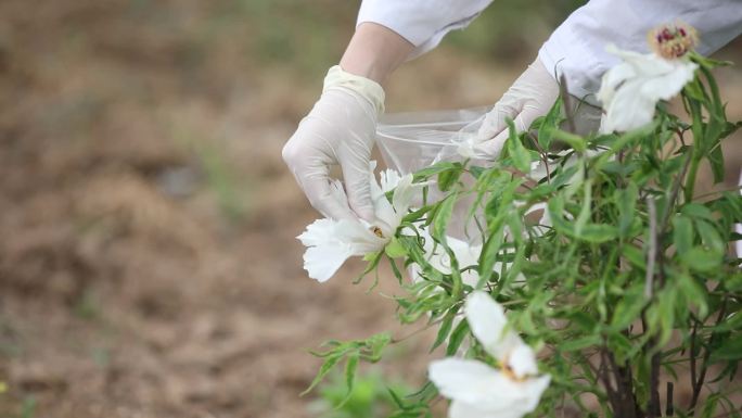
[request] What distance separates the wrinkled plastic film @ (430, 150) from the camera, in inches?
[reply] 60.9in, roughly.
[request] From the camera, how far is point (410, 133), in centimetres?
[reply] Its depth is about 155.8cm.
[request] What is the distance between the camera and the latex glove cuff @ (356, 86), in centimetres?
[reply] That's 149.5cm.
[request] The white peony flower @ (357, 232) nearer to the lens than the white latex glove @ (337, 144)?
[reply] Yep
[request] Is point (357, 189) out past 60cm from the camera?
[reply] Yep
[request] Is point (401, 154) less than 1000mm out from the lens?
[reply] Nope
